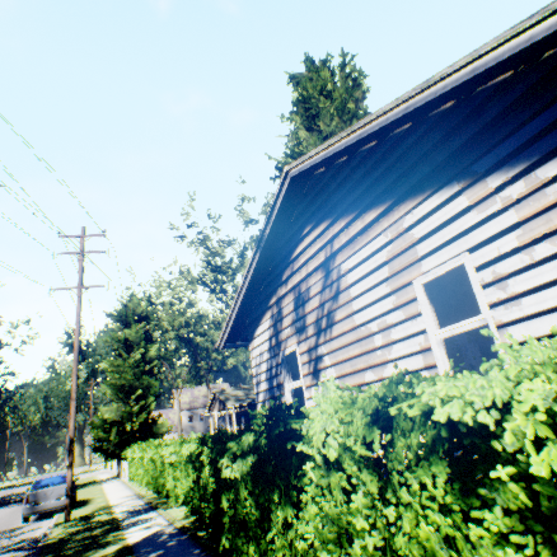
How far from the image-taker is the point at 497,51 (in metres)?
3.69

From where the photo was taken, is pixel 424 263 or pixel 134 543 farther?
pixel 134 543

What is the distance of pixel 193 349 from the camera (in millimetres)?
67620

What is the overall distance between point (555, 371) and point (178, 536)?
10300mm

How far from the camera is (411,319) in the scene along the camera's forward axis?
575 cm

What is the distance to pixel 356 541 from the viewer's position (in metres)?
3.83

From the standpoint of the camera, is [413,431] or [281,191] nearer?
[413,431]

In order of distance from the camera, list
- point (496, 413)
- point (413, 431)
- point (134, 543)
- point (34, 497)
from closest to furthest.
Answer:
point (496, 413), point (413, 431), point (134, 543), point (34, 497)

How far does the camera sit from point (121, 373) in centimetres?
3855

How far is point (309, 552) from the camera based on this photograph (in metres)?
5.10

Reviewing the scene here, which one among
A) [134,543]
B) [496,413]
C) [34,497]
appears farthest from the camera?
[34,497]

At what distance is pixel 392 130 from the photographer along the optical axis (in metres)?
5.85

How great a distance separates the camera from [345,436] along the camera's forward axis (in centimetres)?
419

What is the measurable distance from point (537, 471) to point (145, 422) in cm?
4271

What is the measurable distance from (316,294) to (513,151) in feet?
15.7

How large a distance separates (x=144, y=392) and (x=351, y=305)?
119 ft

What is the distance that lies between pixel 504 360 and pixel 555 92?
290cm

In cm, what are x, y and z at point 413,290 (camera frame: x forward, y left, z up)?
(568, -192, -14)

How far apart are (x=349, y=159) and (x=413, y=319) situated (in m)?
3.10

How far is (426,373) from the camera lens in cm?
552

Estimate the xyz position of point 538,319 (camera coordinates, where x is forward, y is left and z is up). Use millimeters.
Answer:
(4042, -2629, -396)

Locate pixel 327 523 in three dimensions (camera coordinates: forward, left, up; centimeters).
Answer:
(457, -53, -254)

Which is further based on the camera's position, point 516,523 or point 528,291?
point 528,291
